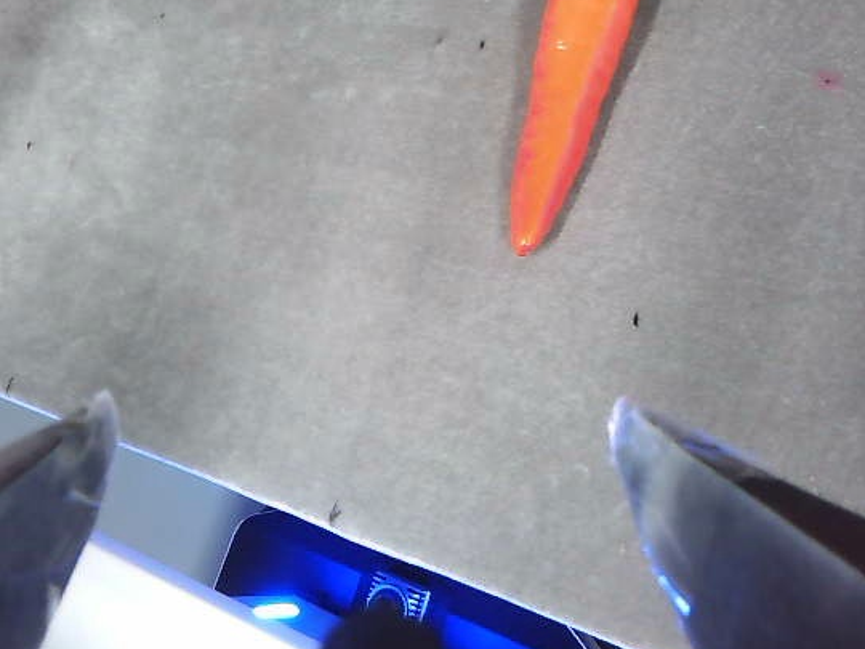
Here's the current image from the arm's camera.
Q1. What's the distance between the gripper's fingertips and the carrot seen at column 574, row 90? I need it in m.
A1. 0.237m

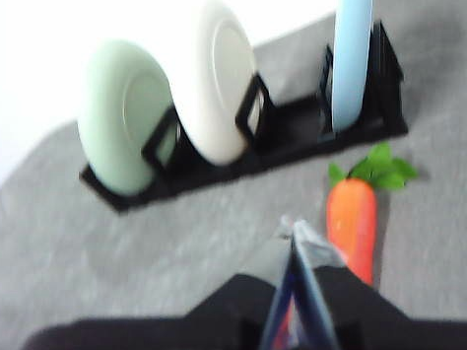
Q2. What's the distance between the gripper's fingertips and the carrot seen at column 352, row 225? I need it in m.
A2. 0.222m

